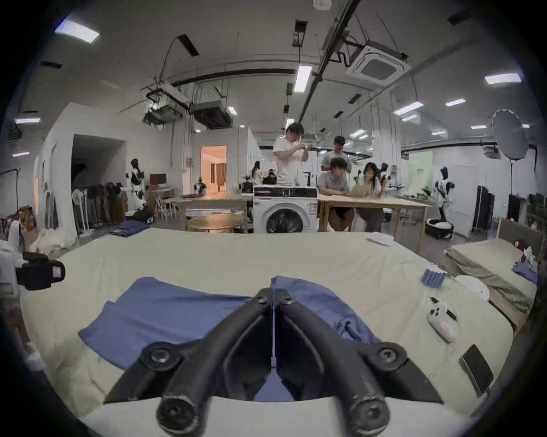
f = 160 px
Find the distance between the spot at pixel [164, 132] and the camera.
Around 4.65 metres
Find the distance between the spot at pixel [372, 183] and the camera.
Around 2.06 metres
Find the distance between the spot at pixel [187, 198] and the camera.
Around 1.56 metres
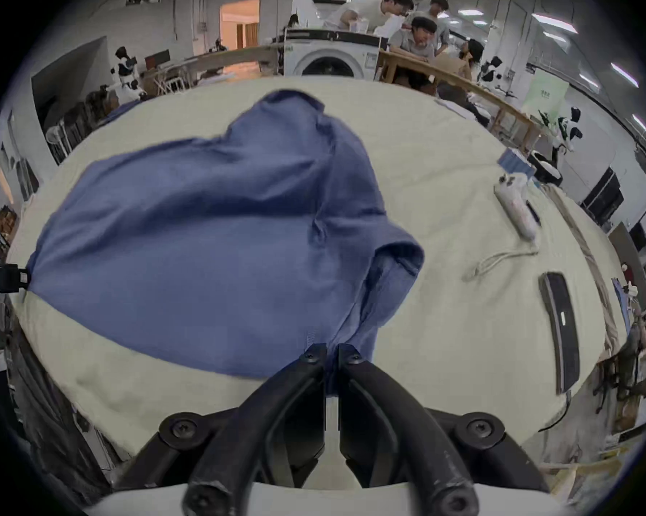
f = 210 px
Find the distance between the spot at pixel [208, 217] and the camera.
Around 0.16 metres
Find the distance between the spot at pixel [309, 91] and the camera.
Around 0.43 metres
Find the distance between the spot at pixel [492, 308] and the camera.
Around 0.14 metres
